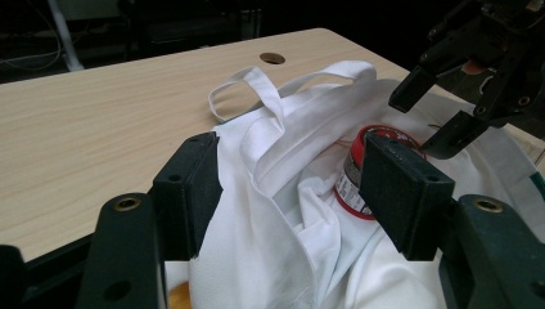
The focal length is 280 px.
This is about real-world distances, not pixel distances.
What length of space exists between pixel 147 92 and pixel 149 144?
112 millimetres

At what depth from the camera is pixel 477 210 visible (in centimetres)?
6.8

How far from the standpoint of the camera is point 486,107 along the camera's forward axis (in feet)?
0.574

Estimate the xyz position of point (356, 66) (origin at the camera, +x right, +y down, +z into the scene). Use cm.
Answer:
(8.1, -8.3, 26.3)

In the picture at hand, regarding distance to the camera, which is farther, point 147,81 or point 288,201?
point 147,81

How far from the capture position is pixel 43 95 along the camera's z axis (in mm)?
349

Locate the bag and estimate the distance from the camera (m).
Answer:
(283, 129), 0.227 m

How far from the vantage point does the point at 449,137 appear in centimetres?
19.1

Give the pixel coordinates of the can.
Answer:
(355,177)

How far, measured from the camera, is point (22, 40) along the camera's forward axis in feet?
5.438

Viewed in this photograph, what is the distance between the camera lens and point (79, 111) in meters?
0.338

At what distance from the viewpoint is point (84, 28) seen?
1.681m

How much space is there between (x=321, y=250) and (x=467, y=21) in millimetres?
211

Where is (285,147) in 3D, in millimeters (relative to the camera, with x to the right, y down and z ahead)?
(14, -6, 260)

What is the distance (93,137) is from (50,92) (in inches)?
4.50

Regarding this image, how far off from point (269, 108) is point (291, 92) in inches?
1.68

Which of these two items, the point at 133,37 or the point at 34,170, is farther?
the point at 133,37

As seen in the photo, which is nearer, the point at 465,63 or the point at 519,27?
the point at 519,27

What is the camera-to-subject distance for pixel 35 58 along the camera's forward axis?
5.146 ft
